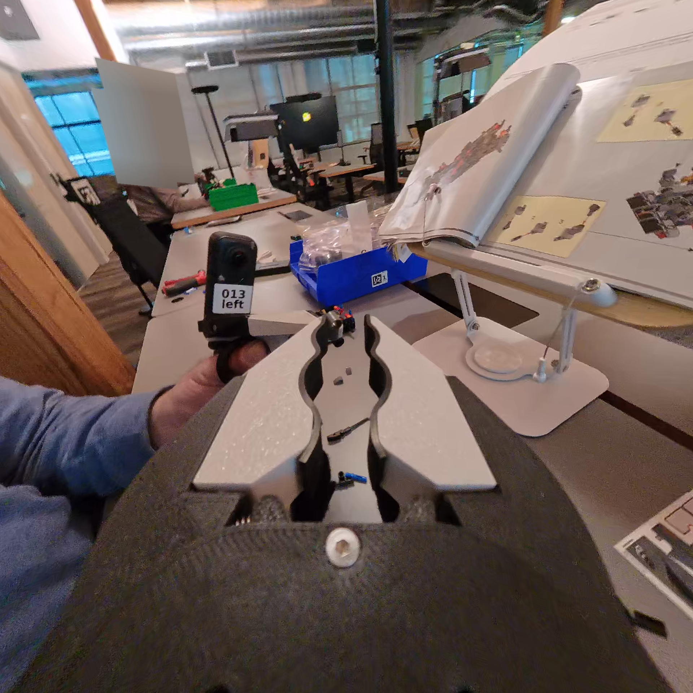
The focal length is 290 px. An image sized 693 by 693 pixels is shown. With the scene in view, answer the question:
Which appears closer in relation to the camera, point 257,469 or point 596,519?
point 257,469

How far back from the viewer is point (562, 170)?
0.289m

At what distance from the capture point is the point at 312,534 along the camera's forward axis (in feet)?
0.167

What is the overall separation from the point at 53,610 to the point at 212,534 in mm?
340

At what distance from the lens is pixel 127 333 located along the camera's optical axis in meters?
2.369

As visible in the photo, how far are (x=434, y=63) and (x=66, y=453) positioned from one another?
256.8cm

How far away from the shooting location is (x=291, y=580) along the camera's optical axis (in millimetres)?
45

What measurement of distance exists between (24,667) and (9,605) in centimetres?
4.3

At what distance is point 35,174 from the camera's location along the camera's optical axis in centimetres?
355.2

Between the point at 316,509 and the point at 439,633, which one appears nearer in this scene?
the point at 439,633

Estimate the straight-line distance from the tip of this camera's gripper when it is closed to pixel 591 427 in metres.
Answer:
0.346

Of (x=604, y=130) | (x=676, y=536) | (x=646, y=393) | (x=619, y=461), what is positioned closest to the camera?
(x=676, y=536)

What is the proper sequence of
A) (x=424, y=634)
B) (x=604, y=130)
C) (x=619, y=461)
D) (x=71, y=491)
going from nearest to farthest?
(x=424, y=634)
(x=604, y=130)
(x=619, y=461)
(x=71, y=491)

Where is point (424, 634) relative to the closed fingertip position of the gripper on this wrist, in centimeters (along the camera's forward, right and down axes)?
(-11.2, 1.0, 5.5)

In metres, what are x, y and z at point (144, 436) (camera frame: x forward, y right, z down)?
(0.301, -0.210, 0.093)

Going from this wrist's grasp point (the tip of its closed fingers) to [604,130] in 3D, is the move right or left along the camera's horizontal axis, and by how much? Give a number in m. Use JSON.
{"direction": "right", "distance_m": 0.241}

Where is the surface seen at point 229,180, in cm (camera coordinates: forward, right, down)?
(239.8, -96.3, -136.8)

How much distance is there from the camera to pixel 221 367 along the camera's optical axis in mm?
233

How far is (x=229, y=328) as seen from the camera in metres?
0.224

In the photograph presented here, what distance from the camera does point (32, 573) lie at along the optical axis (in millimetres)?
239

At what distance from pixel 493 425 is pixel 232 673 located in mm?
70

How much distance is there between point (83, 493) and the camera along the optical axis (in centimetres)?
33.1

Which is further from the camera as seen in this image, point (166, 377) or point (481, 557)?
point (166, 377)

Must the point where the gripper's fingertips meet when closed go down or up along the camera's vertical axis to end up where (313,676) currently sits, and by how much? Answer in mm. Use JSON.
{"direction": "down", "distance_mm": 57}

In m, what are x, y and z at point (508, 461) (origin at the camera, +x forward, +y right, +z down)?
(0.068, 0.038, 0.027)

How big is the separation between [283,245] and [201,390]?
3.141 feet

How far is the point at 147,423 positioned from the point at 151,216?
2.221 m
